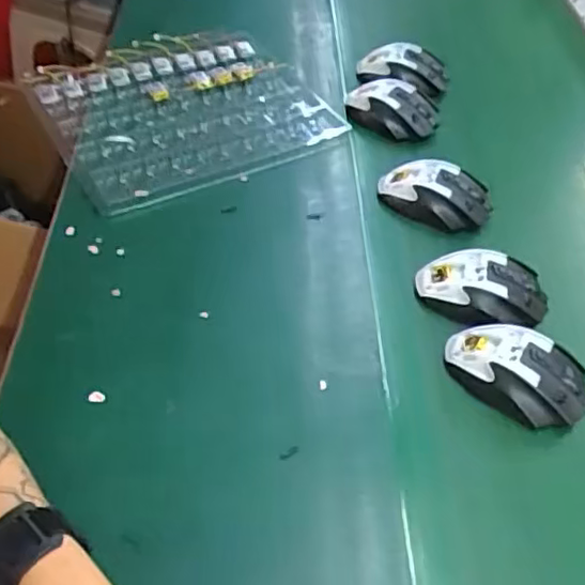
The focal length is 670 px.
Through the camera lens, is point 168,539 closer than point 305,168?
Yes

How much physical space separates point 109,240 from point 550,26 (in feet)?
3.104

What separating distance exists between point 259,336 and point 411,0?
3.194 ft

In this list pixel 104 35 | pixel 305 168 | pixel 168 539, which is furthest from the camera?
pixel 104 35

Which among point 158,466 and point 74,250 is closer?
point 158,466

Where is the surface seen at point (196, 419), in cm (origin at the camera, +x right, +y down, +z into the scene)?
(-7.2, 9.6, 50.0)

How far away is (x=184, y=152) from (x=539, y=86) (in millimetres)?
789

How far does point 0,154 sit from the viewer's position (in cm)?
147.2

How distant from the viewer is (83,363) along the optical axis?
0.532 m

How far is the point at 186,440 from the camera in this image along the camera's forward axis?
489 millimetres

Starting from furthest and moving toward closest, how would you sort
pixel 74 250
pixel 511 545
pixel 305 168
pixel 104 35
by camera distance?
pixel 104 35 > pixel 511 545 > pixel 305 168 > pixel 74 250

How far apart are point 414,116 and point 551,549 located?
1.833 feet

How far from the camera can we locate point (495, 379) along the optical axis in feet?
1.744

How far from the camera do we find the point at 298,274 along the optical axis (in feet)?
2.016

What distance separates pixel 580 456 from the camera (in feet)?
2.593

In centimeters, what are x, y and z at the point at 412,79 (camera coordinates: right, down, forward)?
(15.4, -27.4, 85.7)

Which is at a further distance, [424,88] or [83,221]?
[424,88]

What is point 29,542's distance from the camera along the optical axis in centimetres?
35.9

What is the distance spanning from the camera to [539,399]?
1.721 feet

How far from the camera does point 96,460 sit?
473 mm

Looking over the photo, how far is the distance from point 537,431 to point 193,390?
276 mm

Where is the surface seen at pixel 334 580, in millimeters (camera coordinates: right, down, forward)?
(27, 190, 439)

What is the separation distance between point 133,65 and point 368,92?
0.289 m
